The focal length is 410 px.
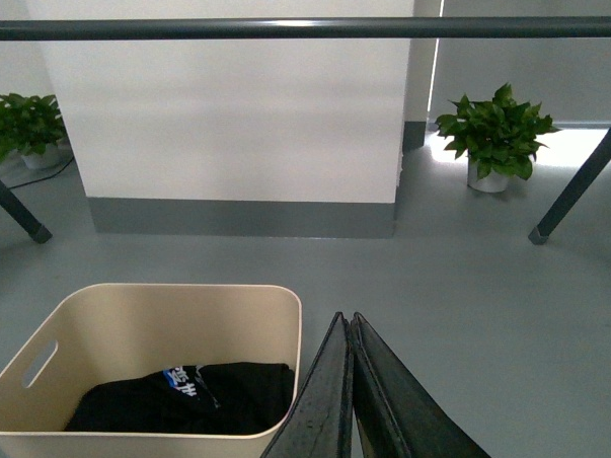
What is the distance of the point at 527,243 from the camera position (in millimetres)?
1156

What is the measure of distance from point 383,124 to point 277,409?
0.713 metres

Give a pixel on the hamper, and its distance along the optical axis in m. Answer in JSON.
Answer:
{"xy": [143, 318], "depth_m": 0.653}

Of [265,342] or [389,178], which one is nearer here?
[265,342]

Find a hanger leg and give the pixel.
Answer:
(580, 181)

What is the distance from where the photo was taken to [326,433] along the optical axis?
0.204 feet

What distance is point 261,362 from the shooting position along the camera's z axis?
0.693 m

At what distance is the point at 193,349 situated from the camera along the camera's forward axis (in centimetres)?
68.4

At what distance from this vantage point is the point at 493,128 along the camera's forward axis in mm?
1323

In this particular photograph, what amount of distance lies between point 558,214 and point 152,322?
101.2 centimetres

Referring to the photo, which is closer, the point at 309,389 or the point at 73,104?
the point at 309,389

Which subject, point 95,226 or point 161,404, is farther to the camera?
point 95,226

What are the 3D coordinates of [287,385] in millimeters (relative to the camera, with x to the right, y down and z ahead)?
(-29, 246, 632)

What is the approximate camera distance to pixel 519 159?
132.4 centimetres

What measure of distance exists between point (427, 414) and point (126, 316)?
2.200 feet

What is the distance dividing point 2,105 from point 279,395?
1687 millimetres

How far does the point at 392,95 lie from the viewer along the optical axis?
3.176ft

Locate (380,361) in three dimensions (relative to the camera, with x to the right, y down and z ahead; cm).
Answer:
(1.5, 2.6, 7.8)

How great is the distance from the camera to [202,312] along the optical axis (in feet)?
2.119
